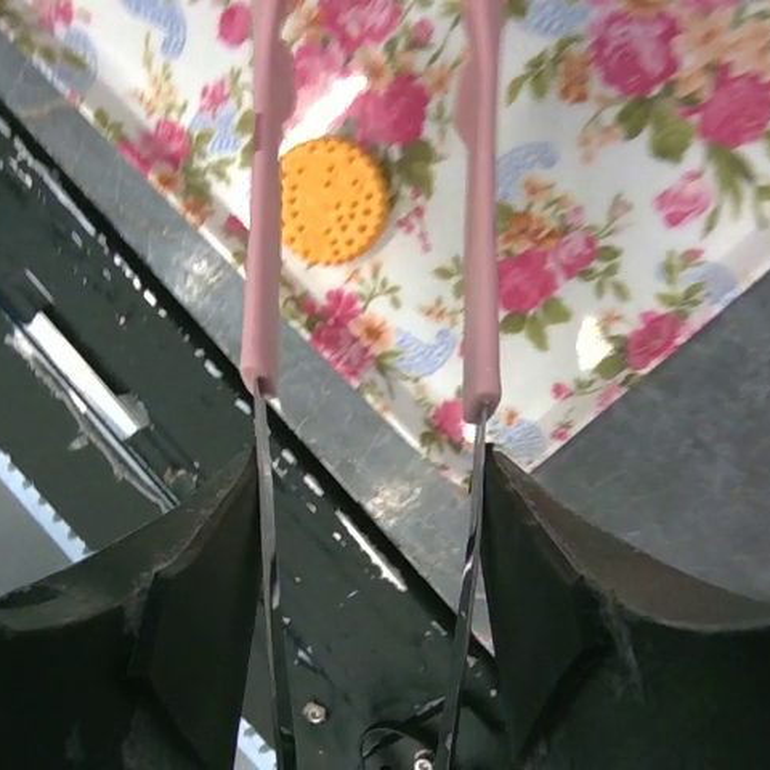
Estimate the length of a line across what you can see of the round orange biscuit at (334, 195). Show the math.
Actual span ≈ 4.6 cm
Edge pixels: (333, 138), (337, 263)
Apparent span = √((337 - 333)² + (263 - 138)²) = 125 px
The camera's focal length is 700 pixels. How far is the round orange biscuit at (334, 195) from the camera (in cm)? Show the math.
Distance = focal length · actual span / apparent span = 700 · 4.6 / 125 = 25.8 cm
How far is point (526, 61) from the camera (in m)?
0.25
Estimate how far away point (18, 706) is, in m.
0.05
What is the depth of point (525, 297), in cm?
26.5
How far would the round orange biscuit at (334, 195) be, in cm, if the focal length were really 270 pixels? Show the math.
Distance = focal length · actual span / apparent span = 270 · 4.6 / 125 = 9.9 cm
